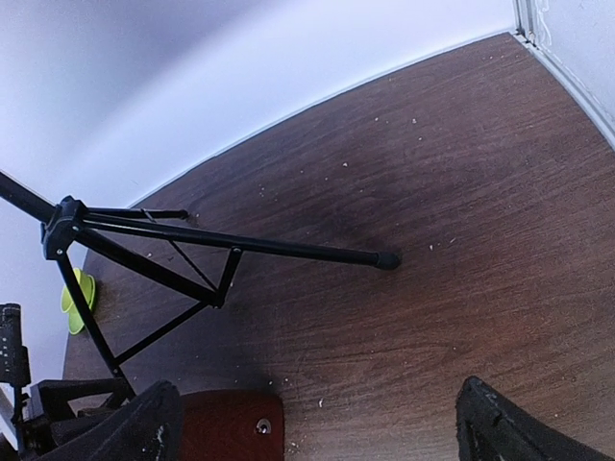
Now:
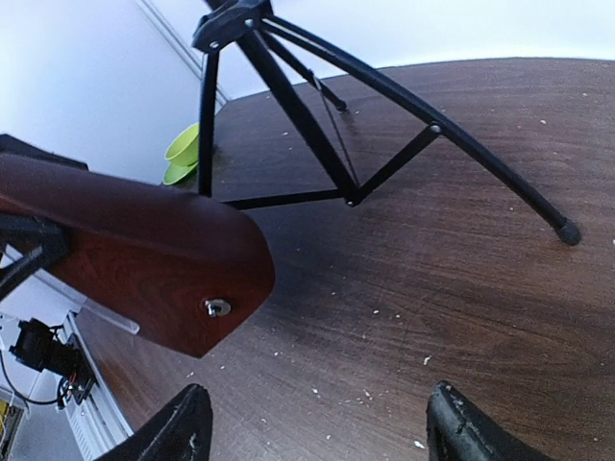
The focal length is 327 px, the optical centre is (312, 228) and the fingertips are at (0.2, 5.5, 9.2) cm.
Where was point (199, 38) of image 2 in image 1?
[47, 250]
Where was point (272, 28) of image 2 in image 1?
[92, 226]
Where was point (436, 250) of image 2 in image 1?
[293, 317]
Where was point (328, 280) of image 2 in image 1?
[228, 373]
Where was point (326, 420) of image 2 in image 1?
out of view
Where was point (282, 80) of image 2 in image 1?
[118, 250]
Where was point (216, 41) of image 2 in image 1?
[60, 248]
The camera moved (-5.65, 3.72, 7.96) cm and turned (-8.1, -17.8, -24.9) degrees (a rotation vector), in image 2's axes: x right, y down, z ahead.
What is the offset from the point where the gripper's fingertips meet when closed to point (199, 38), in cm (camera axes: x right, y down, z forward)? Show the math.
In image 1: (47, 250)
Lens distortion: too large to triangulate
Depth by eye: about 19.7 cm
Right of the camera: about -8.1 cm
Down from the camera: about -13.6 cm
From the fingertips = (right, down, depth) - fingertips = (-8.1, -13.6, 19.7) - (0.2, 5.5, 9.2) = (-8.3, -19.1, 10.5) cm
If I closed now, would that point be between the fingertips? no
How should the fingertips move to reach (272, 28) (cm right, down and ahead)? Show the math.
In image 1: (92, 226)
Lens distortion: too large to triangulate
Depth by eye: about 19.3 cm
Right of the camera: about -2.7 cm
Down from the camera: about -13.7 cm
From the fingertips = (right, down, depth) - fingertips = (-2.7, -13.7, 19.3) - (0.2, 5.5, 9.2) = (-2.9, -19.2, 10.1) cm
If I closed now, would that point be between the fingertips? no
